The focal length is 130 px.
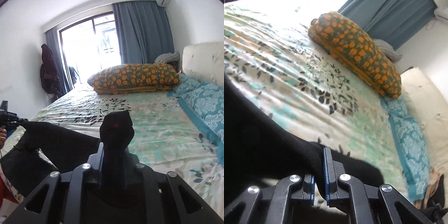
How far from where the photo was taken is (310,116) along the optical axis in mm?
413

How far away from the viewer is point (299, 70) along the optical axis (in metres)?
0.515

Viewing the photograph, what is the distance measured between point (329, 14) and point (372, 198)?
3.032ft

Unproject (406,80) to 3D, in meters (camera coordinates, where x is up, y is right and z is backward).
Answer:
(0.390, 0.885, -1.478)

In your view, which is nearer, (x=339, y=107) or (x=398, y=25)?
(x=339, y=107)

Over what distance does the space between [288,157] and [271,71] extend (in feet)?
1.187

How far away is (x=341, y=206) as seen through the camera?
6.3 cm

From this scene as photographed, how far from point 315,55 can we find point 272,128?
27.83 inches

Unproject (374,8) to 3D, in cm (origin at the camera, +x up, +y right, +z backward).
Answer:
(160.3, 65.6, -159.5)

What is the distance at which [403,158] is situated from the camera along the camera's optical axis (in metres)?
0.793

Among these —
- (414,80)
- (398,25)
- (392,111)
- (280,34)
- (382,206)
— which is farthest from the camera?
(398,25)

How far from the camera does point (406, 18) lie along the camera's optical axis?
174.4cm

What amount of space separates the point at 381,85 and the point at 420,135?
55.4cm

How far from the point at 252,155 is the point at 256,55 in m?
0.400

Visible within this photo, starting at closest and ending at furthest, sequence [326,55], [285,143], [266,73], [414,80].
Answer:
[285,143] → [266,73] → [326,55] → [414,80]

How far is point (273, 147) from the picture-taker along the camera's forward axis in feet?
0.380

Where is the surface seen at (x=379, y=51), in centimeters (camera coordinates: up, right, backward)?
(49.6, 37.2, -98.9)

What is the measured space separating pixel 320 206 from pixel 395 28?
2.679 metres

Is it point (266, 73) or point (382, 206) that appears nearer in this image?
point (382, 206)

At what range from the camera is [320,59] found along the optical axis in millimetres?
745

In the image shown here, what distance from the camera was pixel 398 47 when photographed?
220.1 centimetres

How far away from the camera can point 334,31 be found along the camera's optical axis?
2.481 feet

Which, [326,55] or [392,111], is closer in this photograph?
[326,55]
